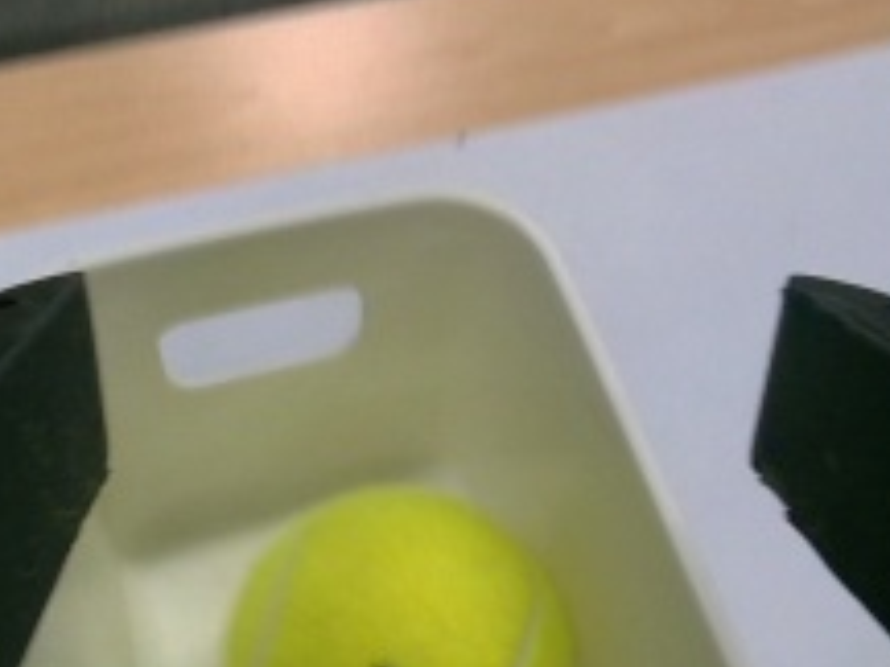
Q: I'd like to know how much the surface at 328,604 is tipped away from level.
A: 22 deg
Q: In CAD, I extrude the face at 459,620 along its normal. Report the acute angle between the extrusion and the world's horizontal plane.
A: 69 deg
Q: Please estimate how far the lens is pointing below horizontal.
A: 51 deg
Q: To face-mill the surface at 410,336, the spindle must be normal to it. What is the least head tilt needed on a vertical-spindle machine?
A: 85 deg
